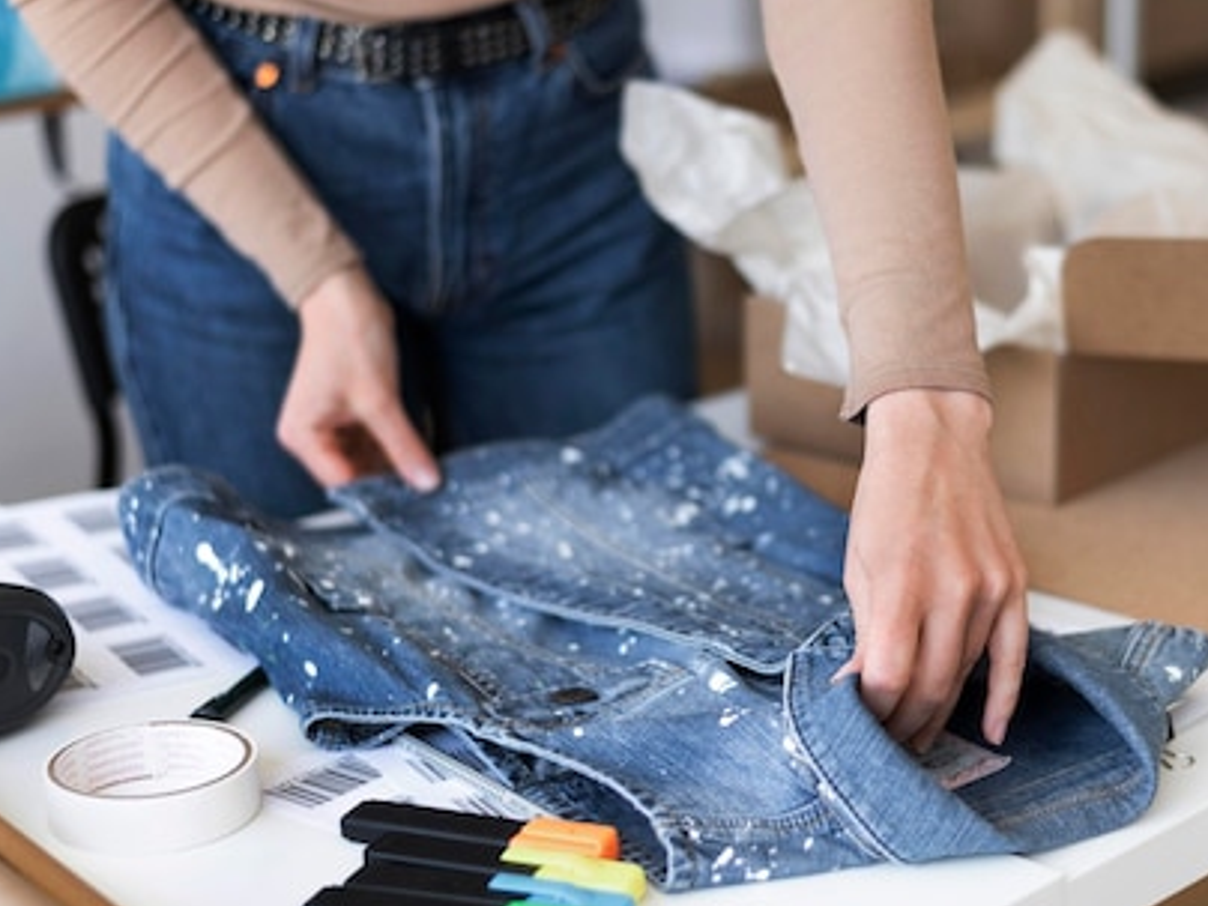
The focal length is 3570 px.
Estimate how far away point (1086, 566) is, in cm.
204.4
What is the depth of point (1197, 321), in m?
2.025
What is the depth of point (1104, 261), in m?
2.030
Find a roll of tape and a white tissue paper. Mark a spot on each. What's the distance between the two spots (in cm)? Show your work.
Roll of tape: pixel (153, 787), depth ~ 171.0 cm
White tissue paper: pixel (1024, 189), depth ~ 240.6 cm
Offset across the image ~ 58.0 cm
Depth offset = 240.6 - 171.0 = 69.6 cm
Straight-line distance = sqrt(offset across the image**2 + depth offset**2) = sqrt(58.0**2 + 69.6**2) = 90.6 cm
